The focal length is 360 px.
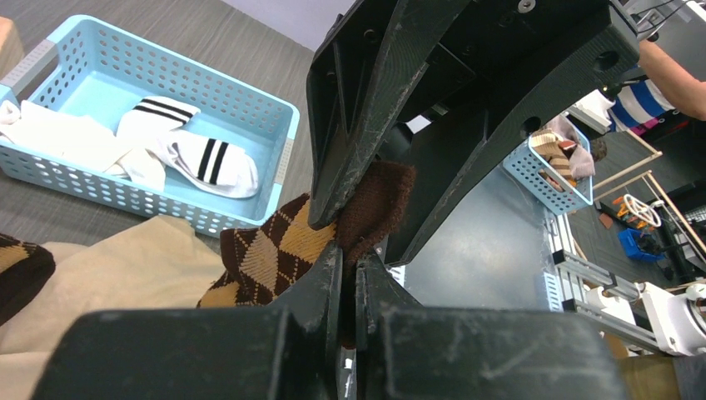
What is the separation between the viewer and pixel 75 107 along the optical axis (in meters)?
0.456

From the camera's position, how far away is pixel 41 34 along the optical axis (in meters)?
0.488

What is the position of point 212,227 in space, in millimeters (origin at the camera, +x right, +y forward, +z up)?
(-169, 433, -31)

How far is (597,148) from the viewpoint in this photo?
5.113ft

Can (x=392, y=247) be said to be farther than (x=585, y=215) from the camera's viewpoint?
No

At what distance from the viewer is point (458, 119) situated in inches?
6.37

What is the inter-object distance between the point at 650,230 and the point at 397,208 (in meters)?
3.640

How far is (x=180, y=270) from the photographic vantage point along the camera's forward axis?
1.258 ft

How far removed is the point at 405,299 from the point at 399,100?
0.236 feet

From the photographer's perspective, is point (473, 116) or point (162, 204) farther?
point (162, 204)

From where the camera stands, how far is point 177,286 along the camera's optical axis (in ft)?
1.190

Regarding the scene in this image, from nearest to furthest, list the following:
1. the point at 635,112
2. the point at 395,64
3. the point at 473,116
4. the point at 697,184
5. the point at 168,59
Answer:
the point at 395,64 → the point at 473,116 → the point at 168,59 → the point at 635,112 → the point at 697,184

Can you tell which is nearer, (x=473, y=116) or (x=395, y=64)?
(x=395, y=64)

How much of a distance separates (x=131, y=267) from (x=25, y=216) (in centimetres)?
14.2

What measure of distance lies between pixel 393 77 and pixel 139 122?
44.9 centimetres

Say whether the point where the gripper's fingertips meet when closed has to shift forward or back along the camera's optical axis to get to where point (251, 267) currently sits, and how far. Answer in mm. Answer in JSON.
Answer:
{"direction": "forward", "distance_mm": 41}

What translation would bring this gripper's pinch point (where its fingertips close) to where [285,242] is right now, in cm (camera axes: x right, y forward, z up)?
(-2.9, 1.8, -0.1)

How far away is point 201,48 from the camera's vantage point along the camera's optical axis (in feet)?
2.008

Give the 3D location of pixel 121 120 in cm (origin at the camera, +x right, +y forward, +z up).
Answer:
(-29.7, 45.6, 10.5)

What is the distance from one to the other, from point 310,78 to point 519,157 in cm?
75.9

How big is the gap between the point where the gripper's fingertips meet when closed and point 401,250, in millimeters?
24

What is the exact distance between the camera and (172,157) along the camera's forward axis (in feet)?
1.461

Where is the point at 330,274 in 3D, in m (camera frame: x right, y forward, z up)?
(-0.006, 0.101, -0.020)

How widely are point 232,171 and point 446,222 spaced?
0.397 metres

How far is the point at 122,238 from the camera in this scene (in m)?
0.364

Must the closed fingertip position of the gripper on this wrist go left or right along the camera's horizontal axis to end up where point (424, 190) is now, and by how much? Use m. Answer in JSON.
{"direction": "right", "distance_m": 0.034}

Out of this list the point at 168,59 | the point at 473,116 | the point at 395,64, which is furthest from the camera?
the point at 168,59
